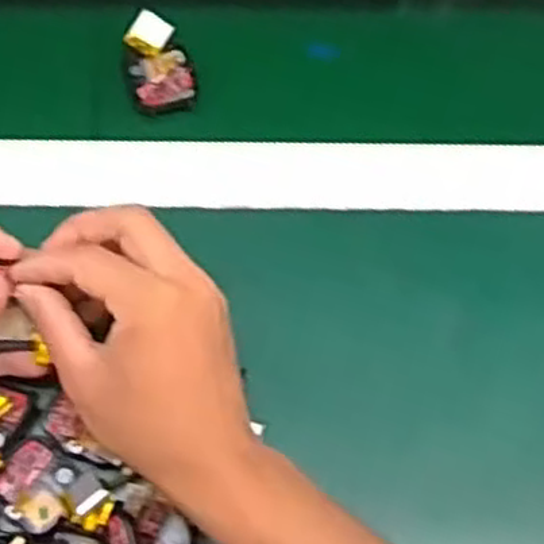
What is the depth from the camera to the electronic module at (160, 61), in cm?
53.0
